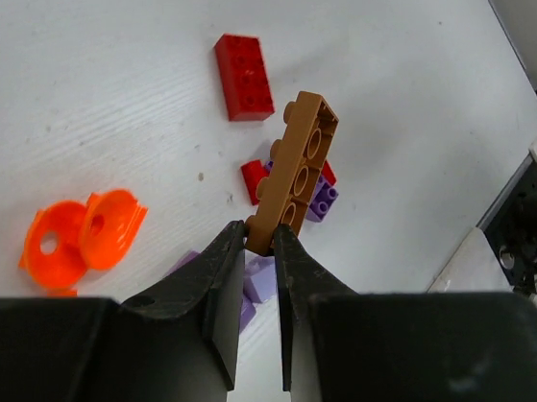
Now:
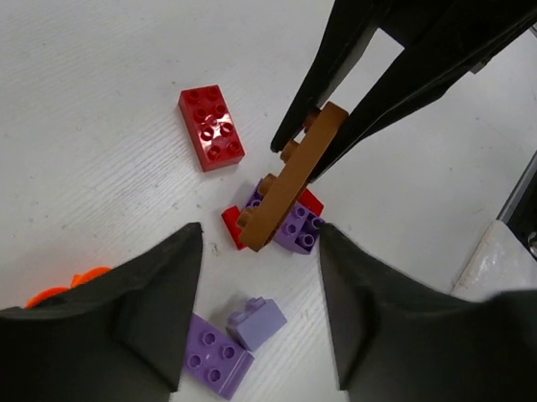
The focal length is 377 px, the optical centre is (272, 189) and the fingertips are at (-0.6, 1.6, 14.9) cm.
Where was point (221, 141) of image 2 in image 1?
[255, 93]
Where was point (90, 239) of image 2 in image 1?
[108, 162]
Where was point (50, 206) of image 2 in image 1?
[70, 118]
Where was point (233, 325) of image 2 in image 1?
[248, 275]
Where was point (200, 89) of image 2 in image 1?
[242, 37]
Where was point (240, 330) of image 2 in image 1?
[253, 280]
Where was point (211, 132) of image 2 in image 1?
[246, 82]
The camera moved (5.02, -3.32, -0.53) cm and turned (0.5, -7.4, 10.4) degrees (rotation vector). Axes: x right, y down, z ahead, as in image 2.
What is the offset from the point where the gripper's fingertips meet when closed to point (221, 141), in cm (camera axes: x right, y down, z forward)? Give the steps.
Match in image 1: (255, 93)
Lens distortion: small
Without the rotation = (255, 93) rotated by (-0.5, 7.4, -10.4) degrees = (287, 97)
Shift in x = 287 − 221 = 66 px
Pixels from centre = 287 − 272 = 15 px
Depth = (focal length × move right − pixels from centre × move ahead) ÷ shift = (377 × 5.02 − 15 × (-0.53)) ÷ 66 = (1892.54 − (-7.95)) ÷ 66 = 1900.49 ÷ 66 = 28.8 cm
Right of the camera = (x − centre x) × depth ÷ focal length = (221 − 272) × 28.8 ÷ 377 = -3.9 cm
Down from the camera = (y − centre y) × depth ÷ focal length = (141 − 189) × 28.8 ÷ 377 = -3.7 cm
From the fingertips = (right, down, depth) − fingertips = (-3.9, -3.7, 28.8) − (-0.6, 1.6, 14.9) = (-3.3, -5.3, 13.9) cm
Would closing now pinch that exact spot? no
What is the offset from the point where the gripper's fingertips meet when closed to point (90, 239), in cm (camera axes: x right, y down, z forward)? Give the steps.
Match in image 1: (108, 162)
Lens distortion: small
Without the rotation = (108, 162) rotated by (-0.5, 7.4, -10.4) degrees = (161, 191)
Shift in x = 161 − 90 = 71 px
Pixels from centre = 161 − 272 = -111 px
Depth = (focal length × move right − pixels from centre × move ahead) ÷ shift = (377 × 5.02 − (-111) × (-0.53)) ÷ 71 = (1892.54 − 58.83) ÷ 71 = 1833.71 ÷ 71 = 25.8 cm
Right of the camera = (x − centre x) × depth ÷ focal length = (90 − 272) × 25.8 ÷ 377 = -12.5 cm
Down from the camera = (y − centre y) × depth ÷ focal length = (239 − 189) × 25.8 ÷ 377 = 3.4 cm
From the fingertips = (right, down, depth) − fingertips = (-12.5, 3.4, 25.8) − (-0.6, 1.6, 14.9) = (-11.9, 1.8, 10.9) cm
Would closing now pinch that exact spot? no
